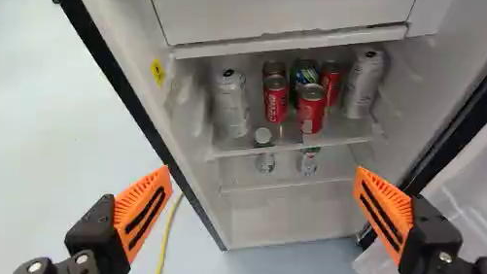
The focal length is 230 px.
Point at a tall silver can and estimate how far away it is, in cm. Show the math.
Location: (366, 72)
Edge pixels: (350, 118), (375, 48)
Size in the image = sqrt((375 - 350)^2 + (118 - 48)^2) = 74 px
Physical size ≈ 15.9 cm
Depth = focal length * physical size / size in the image = 230 * 15.9 / 74 = 49.4 cm
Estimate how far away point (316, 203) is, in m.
0.79
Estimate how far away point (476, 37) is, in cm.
27.7
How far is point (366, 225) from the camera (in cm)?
66.5
